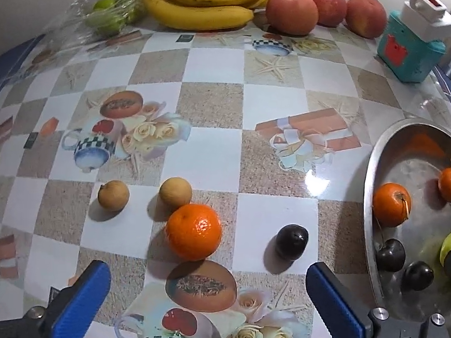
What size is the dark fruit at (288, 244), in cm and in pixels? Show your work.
Actual size ≈ 2.6 cm
Edges: (282, 258), (299, 225)
Apparent size = sqrt((299 - 282)^2 + (258 - 225)^2) = 37 px
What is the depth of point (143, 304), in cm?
16.6
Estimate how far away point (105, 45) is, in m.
0.29
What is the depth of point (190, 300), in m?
0.17
